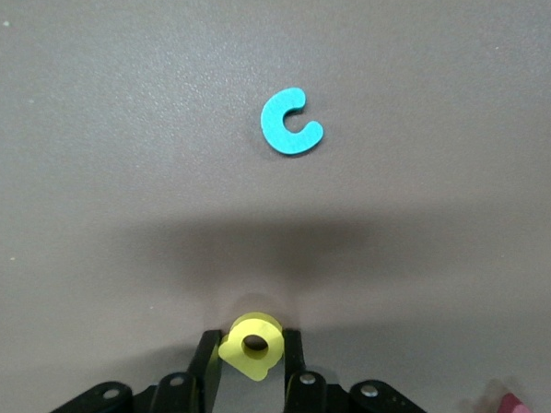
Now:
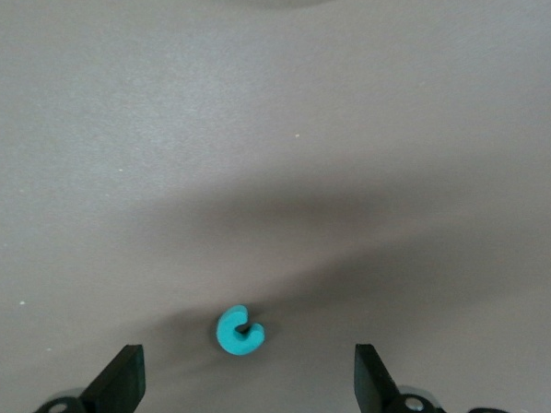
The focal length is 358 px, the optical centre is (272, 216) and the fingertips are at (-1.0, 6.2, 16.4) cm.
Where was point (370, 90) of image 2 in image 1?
out of view
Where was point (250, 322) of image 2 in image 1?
[306, 115]
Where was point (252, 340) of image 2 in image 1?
[308, 135]
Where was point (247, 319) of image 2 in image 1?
[304, 102]
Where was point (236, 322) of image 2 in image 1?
[289, 103]
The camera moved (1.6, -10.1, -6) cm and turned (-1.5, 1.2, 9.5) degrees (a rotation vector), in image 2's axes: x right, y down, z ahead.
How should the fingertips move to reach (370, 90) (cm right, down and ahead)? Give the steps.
In image 1: out of view, so can't triangulate
Depth by eye: about 18.4 cm
Right of the camera = (x - centre x) * depth / focal length = (370 - 272) * 18.4 / 358 = 5.0 cm
Down from the camera = (y - centre y) * depth / focal length = (90 - 216) * 18.4 / 358 = -6.5 cm
Offset = (right, down, depth) - fingertips = (5.0, -6.5, 18.4) - (-1.0, 6.2, 16.4) = (6.0, -12.7, 2.0) cm
Between the fingers? no
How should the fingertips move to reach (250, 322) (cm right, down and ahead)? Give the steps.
In image 1: (306, 115)
Lens distortion: small
Corrected for the turn = (306, 115) rotated by (1.5, -1.2, -9.5) degrees = (281, 101)
Disparity in y = 101 - 322 = -221 px
Pixels from centre = 101 - 216 = -115 px
Depth = (focal length * move down - pixels from centre * move ahead) / disparity = (358 * (-10.1) - (-115) * (-6)) / (-221) = (-3615.8 - 690) / (-221) = -4305.8 / (-221) = 19.5 cm
Right of the camera = (x - centre x) * depth / focal length = (250 - 272) * 19.5 / 358 = -1.2 cm
Down from the camera = (y - centre y) * depth / focal length = (322 - 216) * 19.5 / 358 = 5.8 cm
Offset = (right, down, depth) - fingertips = (-1.2, 5.8, 19.5) - (-1.0, 6.2, 16.4) = (-0.2, -0.4, 3.1) cm
Between the fingers? no
